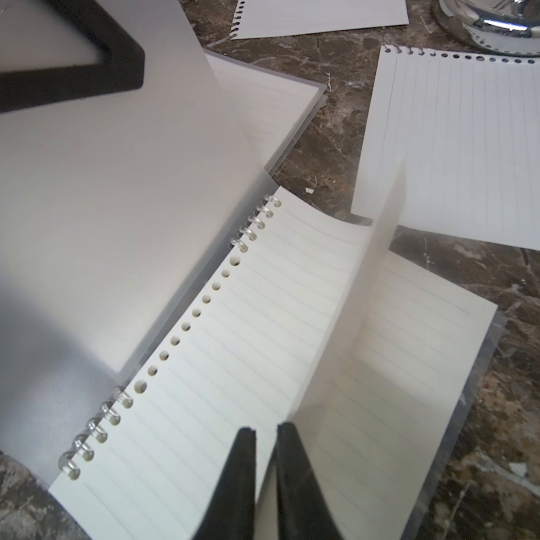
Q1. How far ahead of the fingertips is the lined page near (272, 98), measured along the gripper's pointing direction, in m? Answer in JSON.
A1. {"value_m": 0.229}

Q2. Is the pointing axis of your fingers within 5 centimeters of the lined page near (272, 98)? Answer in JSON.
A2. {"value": false}

